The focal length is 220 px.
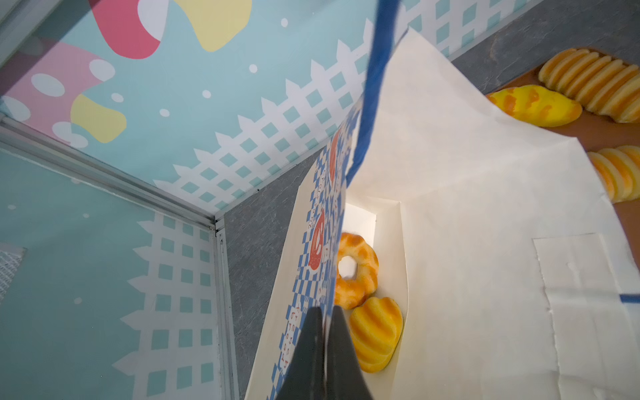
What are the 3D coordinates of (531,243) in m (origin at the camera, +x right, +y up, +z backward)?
(0.204, -0.047, -0.220)

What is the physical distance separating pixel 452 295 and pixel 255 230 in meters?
0.403

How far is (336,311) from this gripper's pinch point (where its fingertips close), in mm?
12

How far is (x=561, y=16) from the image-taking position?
0.426 m

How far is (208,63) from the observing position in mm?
374

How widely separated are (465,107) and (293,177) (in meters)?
0.416

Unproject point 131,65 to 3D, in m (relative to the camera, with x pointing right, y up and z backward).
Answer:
(-0.298, 0.184, -0.343)

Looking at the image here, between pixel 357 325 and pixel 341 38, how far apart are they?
0.446m

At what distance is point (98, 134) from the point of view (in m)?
0.392

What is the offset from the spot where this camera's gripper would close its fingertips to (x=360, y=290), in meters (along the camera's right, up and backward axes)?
(0.049, -0.068, -0.199)

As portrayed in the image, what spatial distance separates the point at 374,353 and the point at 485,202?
8.30 inches

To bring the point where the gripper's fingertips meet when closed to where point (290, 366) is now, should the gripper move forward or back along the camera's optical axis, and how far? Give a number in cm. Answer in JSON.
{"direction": "back", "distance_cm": 2.9}

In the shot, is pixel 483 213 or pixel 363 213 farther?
pixel 363 213

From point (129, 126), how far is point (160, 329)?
34.7cm

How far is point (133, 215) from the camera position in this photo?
1.508ft

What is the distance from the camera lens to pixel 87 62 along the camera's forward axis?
32.4cm

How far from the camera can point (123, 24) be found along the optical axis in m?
0.309

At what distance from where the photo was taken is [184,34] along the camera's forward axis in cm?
33.8

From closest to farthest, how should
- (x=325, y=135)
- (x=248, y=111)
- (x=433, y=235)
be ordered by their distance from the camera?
1. (x=433, y=235)
2. (x=248, y=111)
3. (x=325, y=135)

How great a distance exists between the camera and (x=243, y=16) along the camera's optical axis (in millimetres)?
347

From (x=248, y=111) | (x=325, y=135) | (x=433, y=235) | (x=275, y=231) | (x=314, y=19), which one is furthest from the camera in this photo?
(x=325, y=135)

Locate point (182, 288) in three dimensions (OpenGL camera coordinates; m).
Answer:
(-0.306, -0.193, -0.481)

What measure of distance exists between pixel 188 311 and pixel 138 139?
337mm

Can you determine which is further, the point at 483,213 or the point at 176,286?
the point at 176,286

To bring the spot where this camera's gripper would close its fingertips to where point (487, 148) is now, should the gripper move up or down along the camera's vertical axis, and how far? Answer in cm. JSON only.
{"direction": "up", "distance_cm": 9.0}

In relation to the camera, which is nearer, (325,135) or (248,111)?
(248,111)

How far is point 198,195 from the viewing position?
1.866ft
